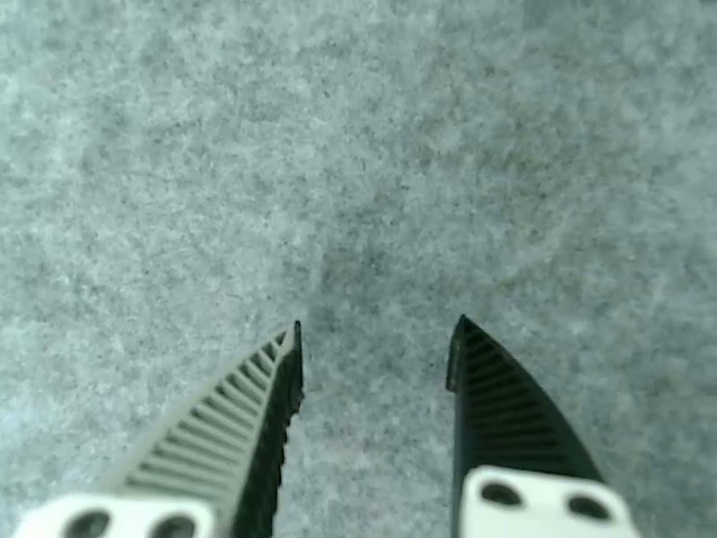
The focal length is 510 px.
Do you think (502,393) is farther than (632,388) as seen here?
No

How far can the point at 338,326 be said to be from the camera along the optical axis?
118mm

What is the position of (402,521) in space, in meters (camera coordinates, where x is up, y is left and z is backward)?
(-0.062, -0.014, -0.124)

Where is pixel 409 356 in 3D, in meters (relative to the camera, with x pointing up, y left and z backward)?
(-0.021, -0.015, -0.119)

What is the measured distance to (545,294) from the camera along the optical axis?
0.117 m

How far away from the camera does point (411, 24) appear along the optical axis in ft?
0.363

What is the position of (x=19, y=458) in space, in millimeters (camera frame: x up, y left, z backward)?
(-46, 79, -123)

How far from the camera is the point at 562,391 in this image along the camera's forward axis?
12.0cm

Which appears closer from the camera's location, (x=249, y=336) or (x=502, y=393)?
(x=502, y=393)

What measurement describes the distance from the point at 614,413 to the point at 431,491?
0.154 feet

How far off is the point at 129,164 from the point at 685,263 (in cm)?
12.7

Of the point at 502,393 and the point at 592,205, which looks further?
the point at 592,205

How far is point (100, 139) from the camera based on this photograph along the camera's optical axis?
0.113m

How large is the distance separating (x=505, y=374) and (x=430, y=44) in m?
0.072

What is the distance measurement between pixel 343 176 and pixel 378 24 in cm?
3.3

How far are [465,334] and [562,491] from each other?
4.6 centimetres

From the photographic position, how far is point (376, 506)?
4.86 inches

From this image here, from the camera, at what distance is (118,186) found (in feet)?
0.376

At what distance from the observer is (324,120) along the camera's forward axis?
11.3cm

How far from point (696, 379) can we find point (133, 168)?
13.7 centimetres

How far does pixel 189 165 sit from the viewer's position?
0.374ft
